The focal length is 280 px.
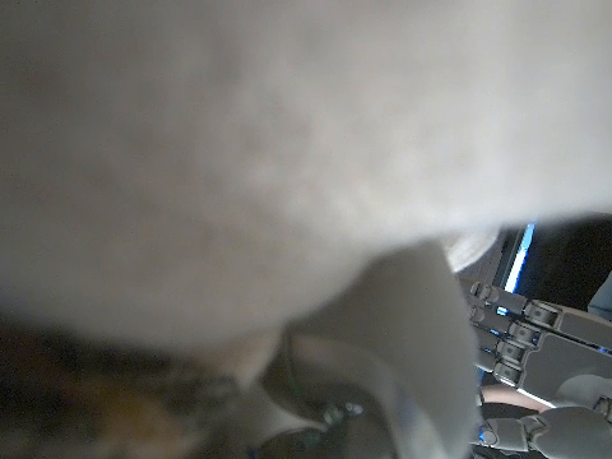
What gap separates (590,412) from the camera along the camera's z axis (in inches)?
12.59

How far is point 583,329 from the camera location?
1.113 feet

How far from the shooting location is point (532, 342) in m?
0.35

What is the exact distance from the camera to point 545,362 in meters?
0.34
